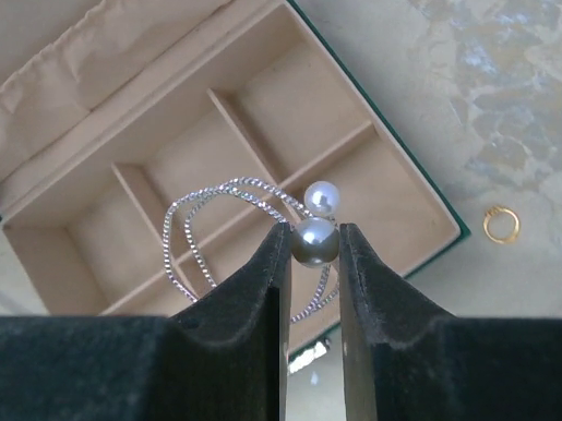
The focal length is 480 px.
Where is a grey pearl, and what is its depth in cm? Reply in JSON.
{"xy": [313, 241], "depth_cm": 14.0}
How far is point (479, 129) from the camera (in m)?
0.30
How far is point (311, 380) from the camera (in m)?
0.31
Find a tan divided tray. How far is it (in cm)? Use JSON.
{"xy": [246, 106], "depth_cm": 32.6}
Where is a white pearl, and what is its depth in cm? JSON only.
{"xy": [323, 197], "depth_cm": 15.4}
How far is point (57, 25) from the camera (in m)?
0.23
